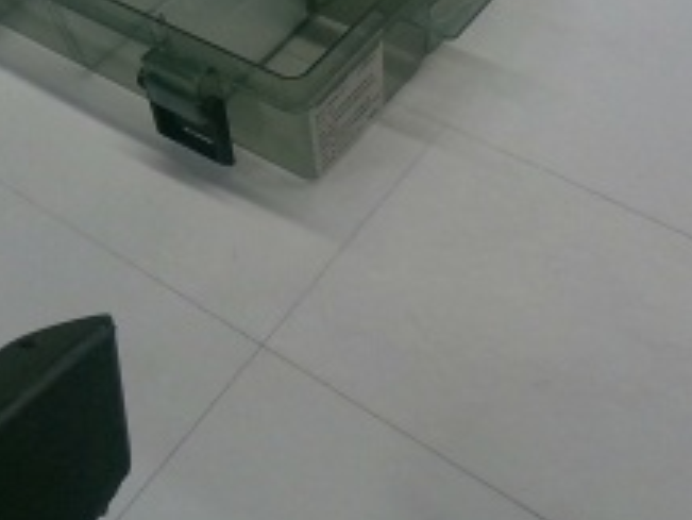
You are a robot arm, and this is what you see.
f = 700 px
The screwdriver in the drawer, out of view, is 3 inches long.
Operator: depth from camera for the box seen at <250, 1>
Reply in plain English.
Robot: The camera is 22.1 centimetres from the box seen at <250, 1>.
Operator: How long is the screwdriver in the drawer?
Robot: The screwdriver is 3 inches long.
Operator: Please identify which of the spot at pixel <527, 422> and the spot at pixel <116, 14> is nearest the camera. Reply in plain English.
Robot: Should be the spot at pixel <527, 422>.
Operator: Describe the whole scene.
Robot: A see-through, greenish-grey plastic box with a dark latch sits at the top of the view on a pale surface crossed by thin dark lines. A dark, angular piece, probably part of the gripper, pokes in at the lower left. The rest of the surface is empty.
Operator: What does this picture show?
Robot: It shows part of a transparent plastic case on a light surface marked with thin lines, with a dark gripper part in the lower left corner.
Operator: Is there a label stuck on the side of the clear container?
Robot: Yes, there is a label with printed text on its side.
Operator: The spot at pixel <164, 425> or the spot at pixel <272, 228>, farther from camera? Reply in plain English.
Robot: That would be the spot at pixel <272, 228>.
